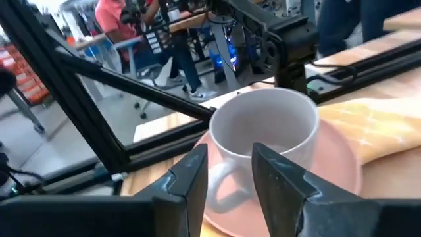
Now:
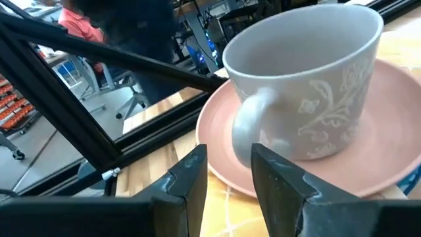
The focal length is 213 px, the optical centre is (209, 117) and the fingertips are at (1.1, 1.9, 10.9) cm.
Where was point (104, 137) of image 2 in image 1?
[116, 143]
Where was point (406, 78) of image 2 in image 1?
[347, 149]
